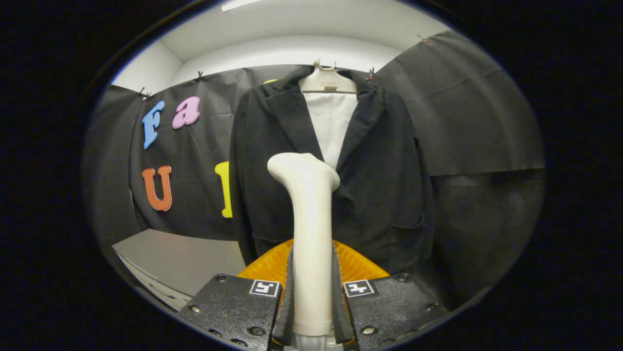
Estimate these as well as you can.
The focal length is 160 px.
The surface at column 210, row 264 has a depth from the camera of 10.9 inches.
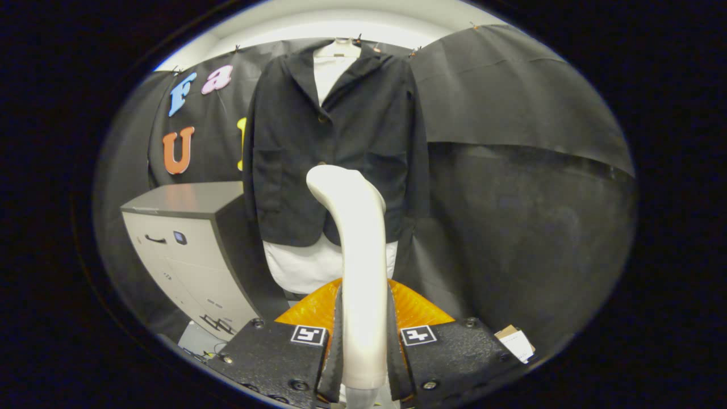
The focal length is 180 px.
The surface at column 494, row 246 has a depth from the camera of 19.0 inches.
